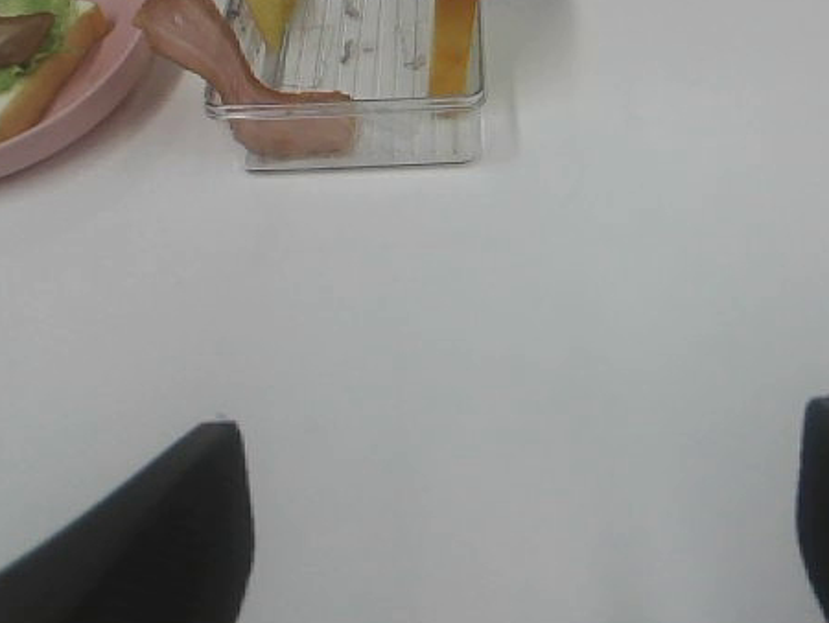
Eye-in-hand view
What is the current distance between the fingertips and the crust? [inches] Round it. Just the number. 17
